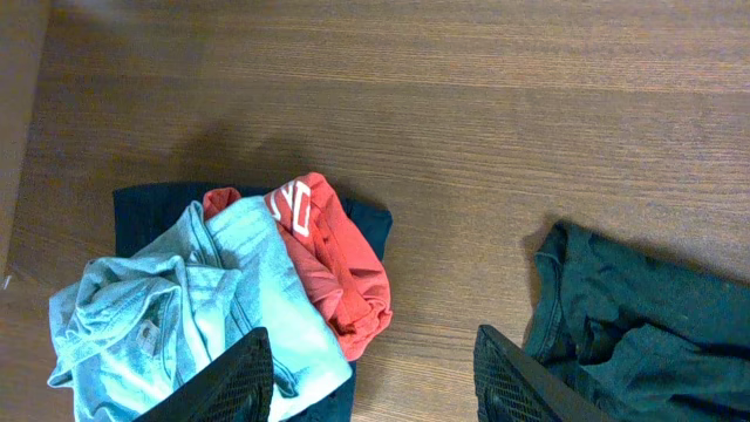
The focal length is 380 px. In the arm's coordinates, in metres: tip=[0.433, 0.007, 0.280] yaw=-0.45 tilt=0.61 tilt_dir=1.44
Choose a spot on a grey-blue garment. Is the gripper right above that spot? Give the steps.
Grey-blue garment: pixel (176, 311)
Where the gripper would land: (436, 280)
Offset right in the image ≈ -0.176 m
Offset up in the image ≈ -0.018 m
Image right, in the arm's axes = (cos(yaw), sin(yaw)) = (cos(-0.45), sin(-0.45)) = (0.900, -0.435)
Image up, in the arm's axes = (-sin(yaw), cos(yaw)) = (0.435, 0.900)
Move = offset right × image right + offset up × image up = -0.176 × (0.900, -0.435) + (-0.018) × (0.435, 0.900) = (-0.166, 0.060) m
Goal = tip + move = (0.433, 0.007) + (-0.166, 0.060) = (0.267, 0.067) m
Length of the move = √((-0.166)² + 0.060²) = 0.177 m
Lined up (within 0.02 m)? 0.177 ≥ 0.02, so no
